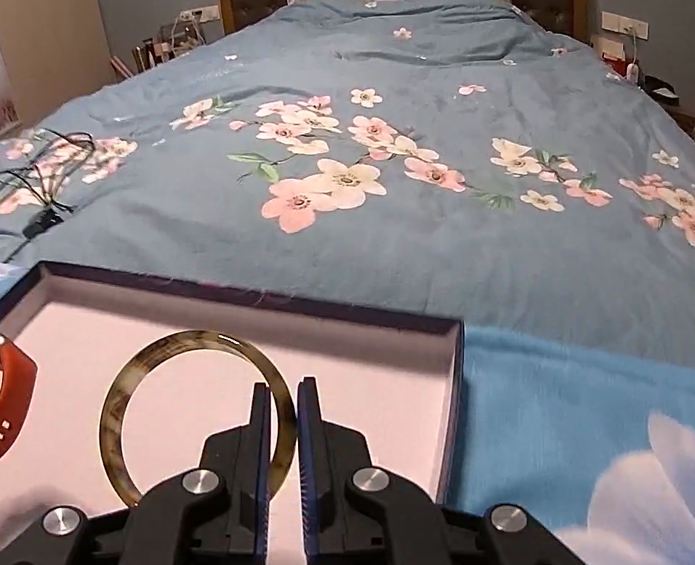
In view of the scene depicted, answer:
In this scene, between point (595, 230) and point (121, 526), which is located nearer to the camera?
point (121, 526)

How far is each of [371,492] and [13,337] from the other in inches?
11.95

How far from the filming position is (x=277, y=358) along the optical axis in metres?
0.245

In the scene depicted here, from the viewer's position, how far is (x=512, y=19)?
1.429 metres

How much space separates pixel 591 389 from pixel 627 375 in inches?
1.17

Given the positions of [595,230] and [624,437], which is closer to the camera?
[624,437]

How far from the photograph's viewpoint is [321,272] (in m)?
0.424

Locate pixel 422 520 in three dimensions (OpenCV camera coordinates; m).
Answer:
(0.015, 0.041, 0.070)

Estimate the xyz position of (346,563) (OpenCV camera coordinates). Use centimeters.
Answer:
(0.1, 4.8, 6.6)

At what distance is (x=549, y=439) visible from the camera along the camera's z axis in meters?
0.194

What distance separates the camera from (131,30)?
7.358 feet

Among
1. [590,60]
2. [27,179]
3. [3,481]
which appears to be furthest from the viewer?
[590,60]

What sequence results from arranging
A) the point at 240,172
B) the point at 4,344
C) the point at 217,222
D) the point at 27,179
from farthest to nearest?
the point at 27,179
the point at 240,172
the point at 217,222
the point at 4,344

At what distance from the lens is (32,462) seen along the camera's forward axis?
0.184 meters

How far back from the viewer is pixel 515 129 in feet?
2.500

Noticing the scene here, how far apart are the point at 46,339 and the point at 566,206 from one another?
58.0 centimetres

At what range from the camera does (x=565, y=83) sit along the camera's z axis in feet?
3.272

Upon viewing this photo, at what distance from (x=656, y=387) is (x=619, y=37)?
2.194 meters

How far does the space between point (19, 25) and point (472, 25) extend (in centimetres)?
228.6

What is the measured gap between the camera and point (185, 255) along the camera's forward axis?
44.8 cm

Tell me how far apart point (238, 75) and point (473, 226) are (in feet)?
2.361

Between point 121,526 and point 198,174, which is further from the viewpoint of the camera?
point 198,174

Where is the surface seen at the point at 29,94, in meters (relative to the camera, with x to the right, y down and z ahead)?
(-1.734, -1.079, 1.868)
